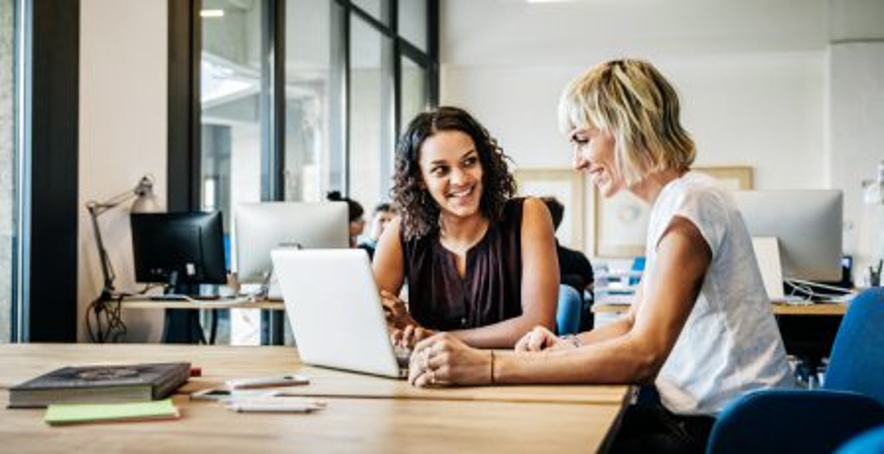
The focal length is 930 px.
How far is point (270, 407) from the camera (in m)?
1.38
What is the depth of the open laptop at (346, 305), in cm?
169.4
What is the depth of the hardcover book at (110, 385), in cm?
144.3
